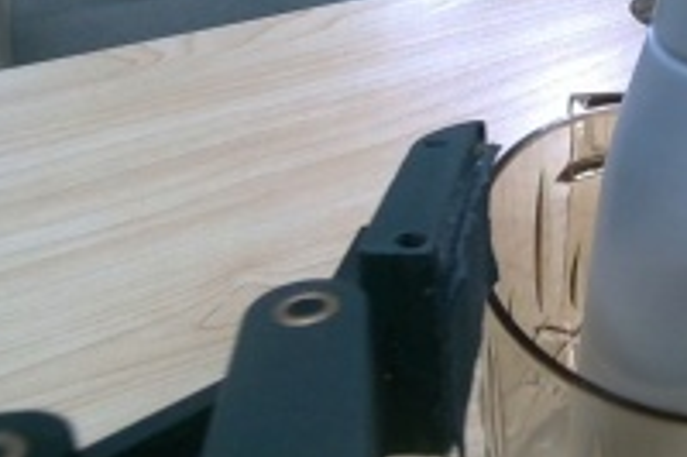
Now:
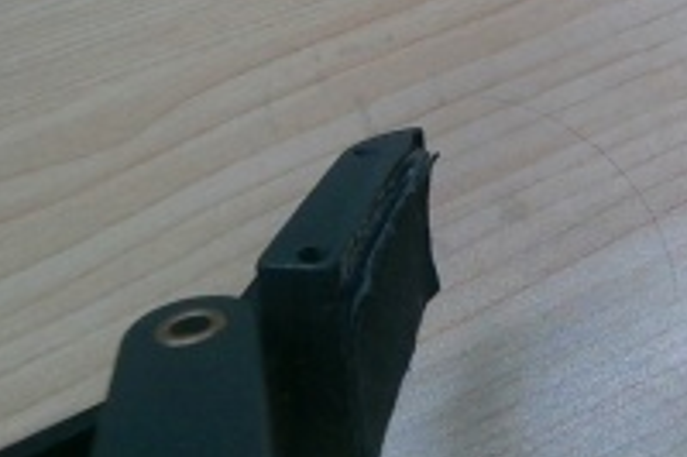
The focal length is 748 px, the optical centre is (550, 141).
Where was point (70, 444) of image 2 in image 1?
on the gripper
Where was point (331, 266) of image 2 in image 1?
on the gripper
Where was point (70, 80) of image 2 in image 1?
out of view
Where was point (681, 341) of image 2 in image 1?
out of view
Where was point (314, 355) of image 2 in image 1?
on the gripper
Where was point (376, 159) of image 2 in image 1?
on the gripper
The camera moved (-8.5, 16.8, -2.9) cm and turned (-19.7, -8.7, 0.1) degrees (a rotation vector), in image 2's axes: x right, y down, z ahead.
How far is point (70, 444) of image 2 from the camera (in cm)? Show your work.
In image 1: it moves with the camera, so can't triangulate
Estimated depth ≈ 6.2 cm
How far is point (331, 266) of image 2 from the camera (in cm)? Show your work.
In image 1: it moves with the camera, so can't triangulate
Estimated depth ≈ 7.0 cm
